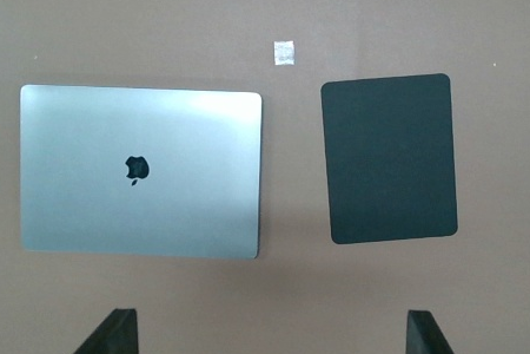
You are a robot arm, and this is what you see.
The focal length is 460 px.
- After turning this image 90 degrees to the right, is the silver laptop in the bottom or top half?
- top
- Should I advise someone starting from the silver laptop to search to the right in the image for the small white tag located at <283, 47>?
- yes
